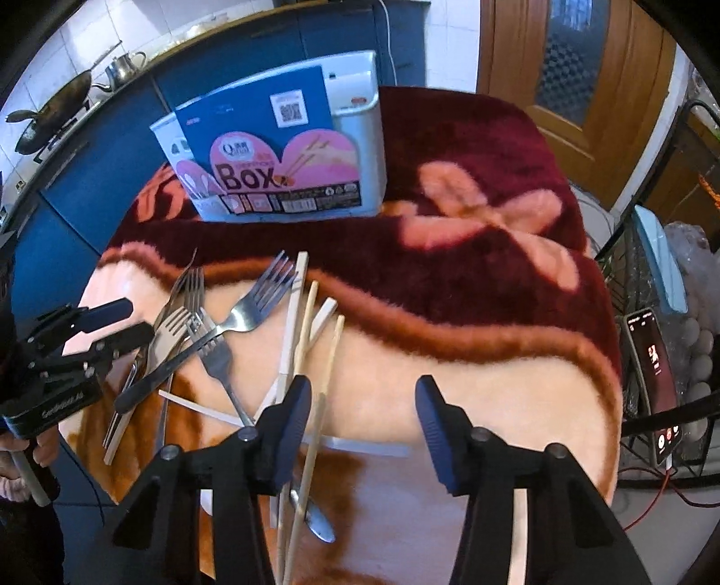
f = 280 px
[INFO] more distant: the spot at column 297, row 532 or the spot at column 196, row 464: The spot at column 297, row 532.
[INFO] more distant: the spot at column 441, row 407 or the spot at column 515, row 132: The spot at column 515, row 132.
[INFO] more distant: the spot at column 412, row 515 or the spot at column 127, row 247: The spot at column 127, row 247.
